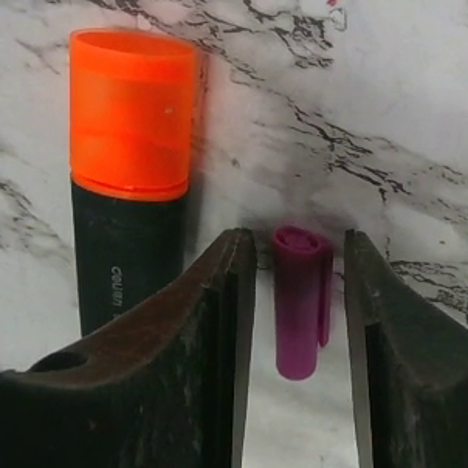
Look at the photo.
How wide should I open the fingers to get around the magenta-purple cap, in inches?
Maybe 0.6 inches.
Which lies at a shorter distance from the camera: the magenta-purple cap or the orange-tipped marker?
I'd say the orange-tipped marker.
